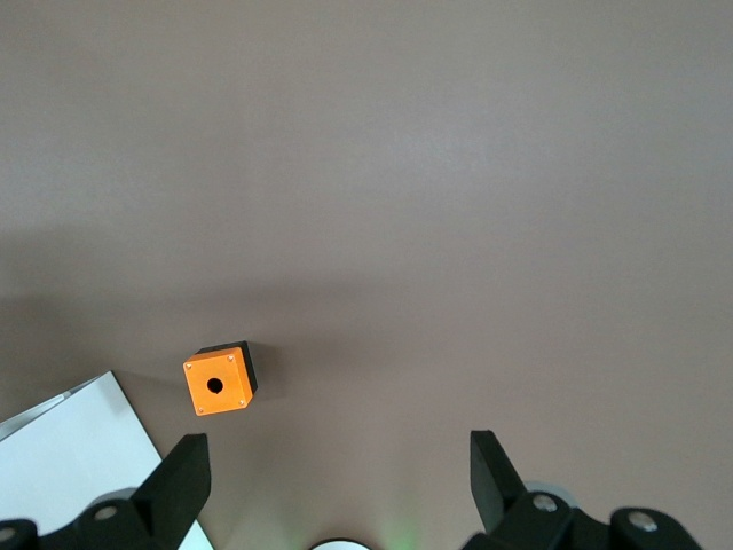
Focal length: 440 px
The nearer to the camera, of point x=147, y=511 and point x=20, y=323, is point x=147, y=511.
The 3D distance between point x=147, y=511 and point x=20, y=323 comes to 70 cm.
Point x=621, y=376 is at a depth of 65 cm.
